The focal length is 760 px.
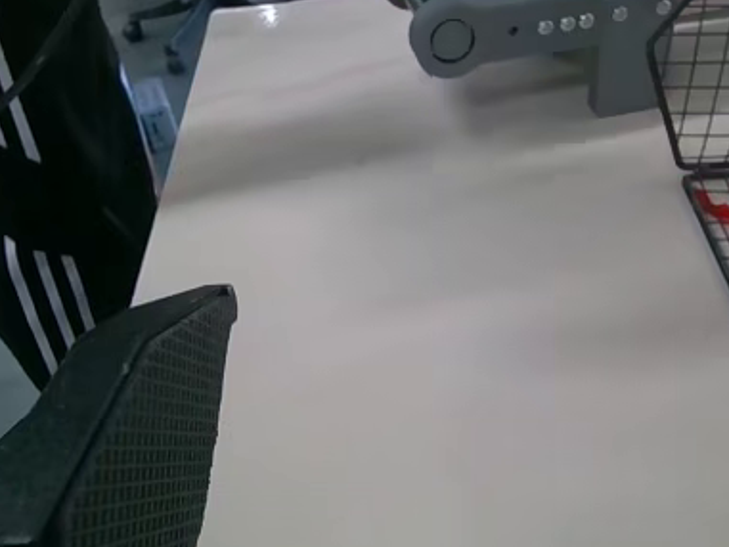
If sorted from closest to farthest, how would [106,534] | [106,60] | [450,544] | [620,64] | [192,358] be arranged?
1. [106,534]
2. [192,358]
3. [450,544]
4. [620,64]
5. [106,60]

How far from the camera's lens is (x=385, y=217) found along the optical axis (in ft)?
1.155

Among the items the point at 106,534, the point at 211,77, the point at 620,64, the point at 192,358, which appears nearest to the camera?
the point at 106,534

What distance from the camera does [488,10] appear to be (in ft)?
1.177

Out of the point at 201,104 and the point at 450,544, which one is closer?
the point at 450,544

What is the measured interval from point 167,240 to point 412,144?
0.134 meters

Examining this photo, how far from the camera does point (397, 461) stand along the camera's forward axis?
9.68 inches

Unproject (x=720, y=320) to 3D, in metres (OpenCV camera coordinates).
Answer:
(0.135, 0.018, 0.275)

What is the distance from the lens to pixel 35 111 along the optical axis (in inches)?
25.69

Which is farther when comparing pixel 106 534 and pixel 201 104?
pixel 201 104

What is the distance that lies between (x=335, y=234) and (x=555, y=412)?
139mm

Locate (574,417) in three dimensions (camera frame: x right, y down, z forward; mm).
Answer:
(71, 49, 249)

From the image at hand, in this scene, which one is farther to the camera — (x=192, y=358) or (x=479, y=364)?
(x=479, y=364)

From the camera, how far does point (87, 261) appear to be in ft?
2.493

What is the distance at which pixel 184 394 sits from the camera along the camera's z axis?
0.083 metres

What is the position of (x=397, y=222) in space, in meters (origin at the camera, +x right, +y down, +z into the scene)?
(0.016, -0.023, 0.347)

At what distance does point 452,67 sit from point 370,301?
136 millimetres

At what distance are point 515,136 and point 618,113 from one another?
0.060m

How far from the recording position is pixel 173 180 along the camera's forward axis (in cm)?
40.5

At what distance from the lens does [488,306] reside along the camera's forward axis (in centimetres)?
29.6

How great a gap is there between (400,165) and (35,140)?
1.379 ft

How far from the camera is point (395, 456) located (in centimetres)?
24.8

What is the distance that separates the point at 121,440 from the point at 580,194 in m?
0.307
